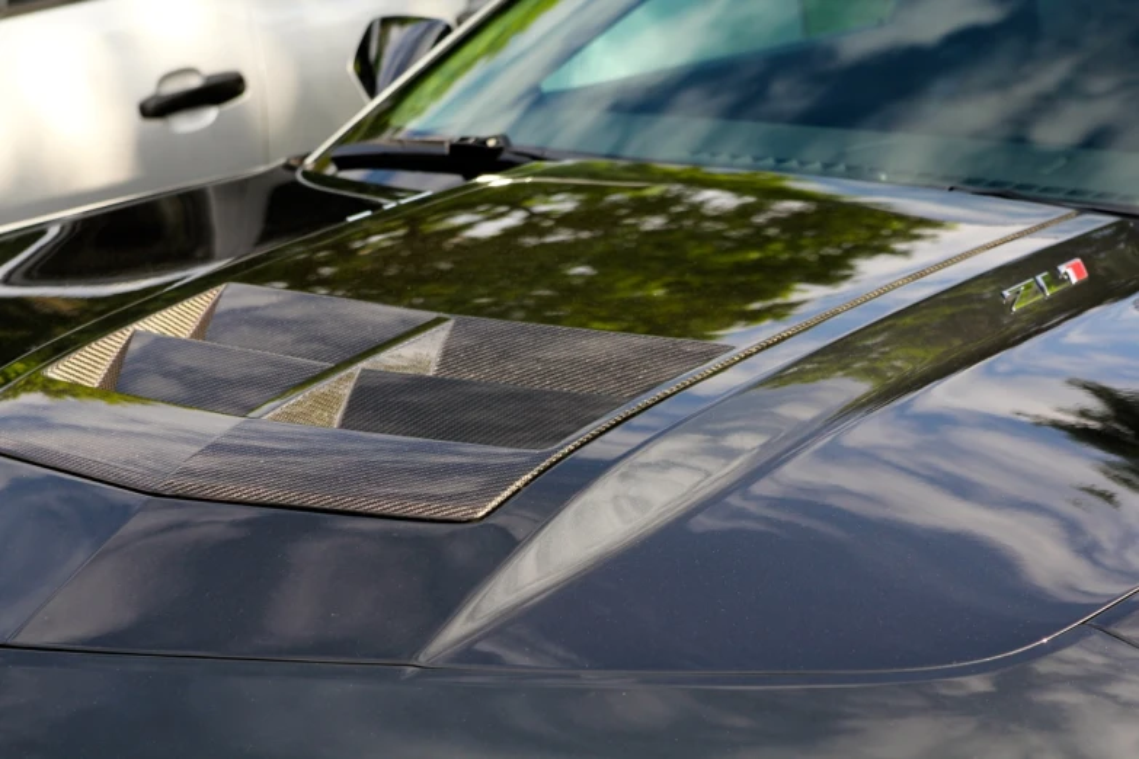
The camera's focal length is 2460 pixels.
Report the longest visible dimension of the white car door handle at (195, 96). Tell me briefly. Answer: It's 21cm long.
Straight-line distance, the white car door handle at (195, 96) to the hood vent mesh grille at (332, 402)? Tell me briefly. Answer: ~232cm
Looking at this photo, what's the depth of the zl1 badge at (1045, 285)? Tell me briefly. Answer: The zl1 badge at (1045, 285) sits about 260cm away.
